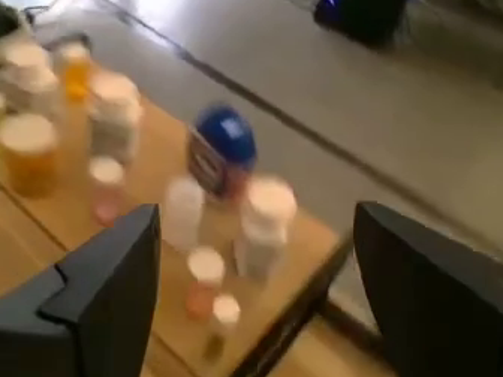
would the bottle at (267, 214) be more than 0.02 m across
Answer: yes
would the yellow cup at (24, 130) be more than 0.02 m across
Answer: yes
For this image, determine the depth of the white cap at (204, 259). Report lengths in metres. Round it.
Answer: approx. 0.36 m
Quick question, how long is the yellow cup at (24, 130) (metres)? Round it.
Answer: approx. 0.07 m
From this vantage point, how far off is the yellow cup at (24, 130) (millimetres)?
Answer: approx. 421 mm
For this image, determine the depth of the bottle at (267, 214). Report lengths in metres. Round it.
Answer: approx. 0.37 m
